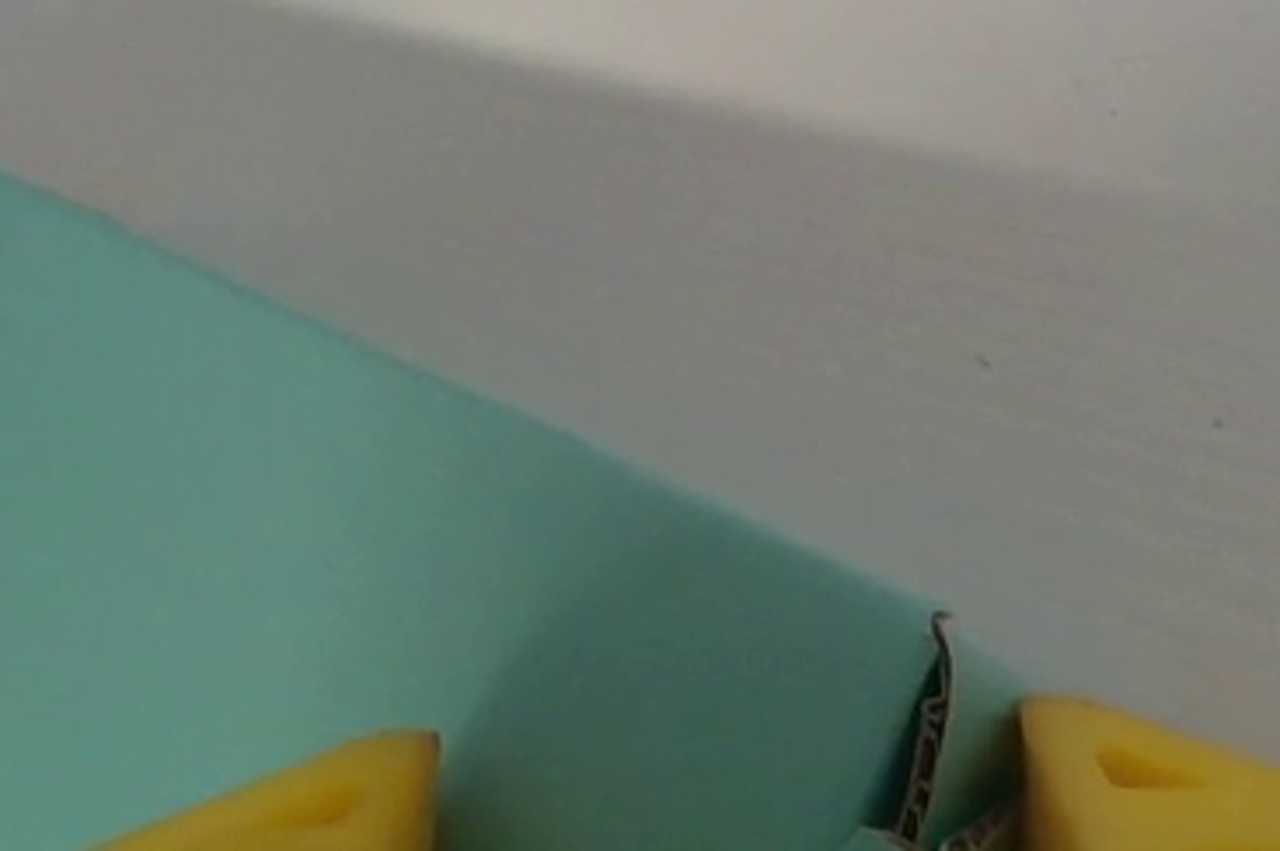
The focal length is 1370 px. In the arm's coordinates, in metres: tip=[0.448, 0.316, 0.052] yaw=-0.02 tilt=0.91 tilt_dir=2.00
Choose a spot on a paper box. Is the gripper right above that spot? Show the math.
Paper box: at (266, 584)
Spot straight below the gripper: (701, 780)
Offset right in the picture ≈ -0.037 m
Offset up in the picture ≈ 0.015 m
Picture right, in the arm's axes = (cos(yaw), sin(yaw)) = (cos(-0.02), sin(-0.02)) = (1.000, -0.020)
Picture up, in the arm's axes = (-sin(yaw), cos(yaw)) = (0.020, 1.000)
Move = offset right × picture right + offset up × picture up = -0.037 × (1.000, -0.020) + 0.015 × (0.020, 1.000) = (-0.037, 0.016) m
Goal = tip + move = (0.448, 0.316) + (-0.037, 0.016) = (0.411, 0.332) m
Distance to move = √((-0.037)² + 0.016²) = 0.040 m
Lined up (within 0.02 m)? 0.040 ≥ 0.02, so no
